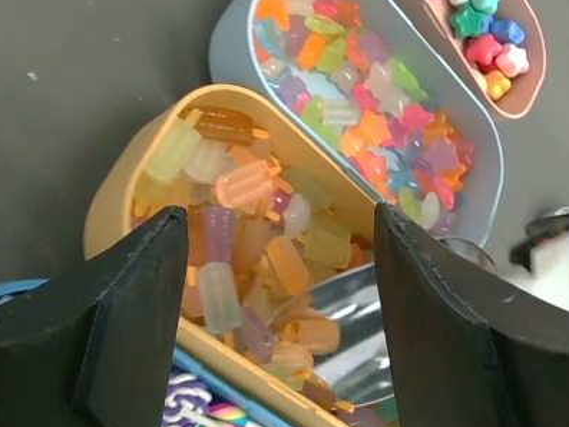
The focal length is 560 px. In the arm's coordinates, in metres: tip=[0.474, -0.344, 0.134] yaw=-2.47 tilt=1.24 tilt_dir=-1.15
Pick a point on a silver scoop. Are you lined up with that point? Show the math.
Silver scoop: at (356, 371)
Going straight down, the gripper lands at: (130, 253)
Error right in the image ≈ 0.098 m
Error up in the image ≈ -0.050 m
Image right, in the arm's axes = (cos(yaw), sin(yaw)) = (cos(-2.47), sin(-2.47)) = (-0.783, -0.622)
Image up, in the arm's axes = (-sin(yaw), cos(yaw)) = (0.622, -0.783)
Move = error right × image right + error up × image up = 0.098 × (-0.783, -0.622) + (-0.050) × (0.622, -0.783) = (-0.108, -0.022) m
Goal = tip + move = (0.474, -0.344) + (-0.108, -0.022) = (0.366, -0.366) m
Length of the move = √((-0.108)² + (-0.022)²) = 0.110 m
Lined up (within 0.02 m)? 0.110 ≥ 0.02, so no
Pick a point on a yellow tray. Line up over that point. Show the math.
Yellow tray: at (111, 209)
Going straight down, the gripper lands at: (130, 253)
Error right in the image ≈ -0.020 m
Error up in the image ≈ 0.012 m
Image right, in the arm's axes = (cos(yaw), sin(yaw)) = (cos(-2.47), sin(-2.47)) = (-0.783, -0.622)
Image up, in the arm's axes = (-sin(yaw), cos(yaw)) = (0.622, -0.783)
Move = error right × image right + error up × image up = -0.020 × (-0.783, -0.622) + 0.012 × (0.622, -0.783) = (0.023, 0.003) m
Goal = tip + move = (0.474, -0.344) + (0.023, 0.003) = (0.497, -0.341) m
Length of the move = √(0.023² + 0.003²) = 0.023 m
Lined up before the move (within 0.02 m)? 0.023 ≥ 0.02, so no
